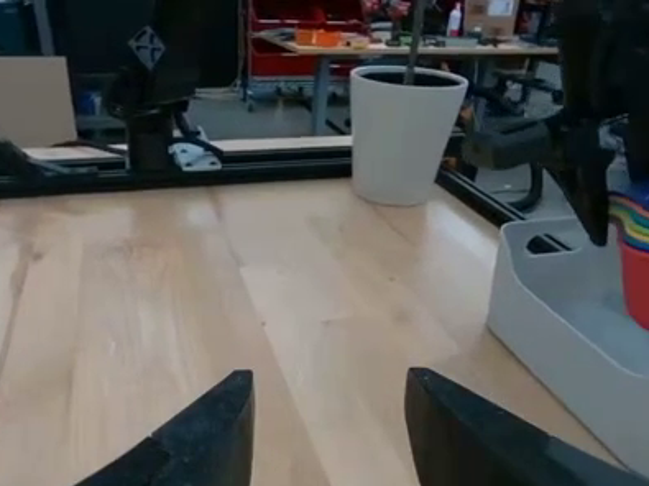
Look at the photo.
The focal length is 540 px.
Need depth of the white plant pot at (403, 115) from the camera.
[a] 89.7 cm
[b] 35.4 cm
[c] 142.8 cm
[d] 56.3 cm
d
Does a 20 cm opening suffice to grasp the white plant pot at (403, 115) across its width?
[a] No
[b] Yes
b
